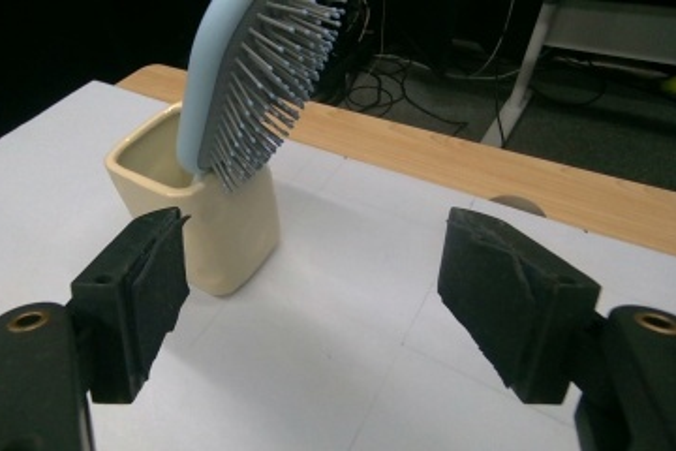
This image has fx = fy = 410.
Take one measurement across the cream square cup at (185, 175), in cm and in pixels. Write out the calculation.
Real span ≈ 12.5 cm
Endpoints: (142, 125), (261, 263)
Span in the image = √((261 - 142)² + (263 - 125)²) = 182 px
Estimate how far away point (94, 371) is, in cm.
7.2
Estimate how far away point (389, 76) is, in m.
1.746
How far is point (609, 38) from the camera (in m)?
1.229
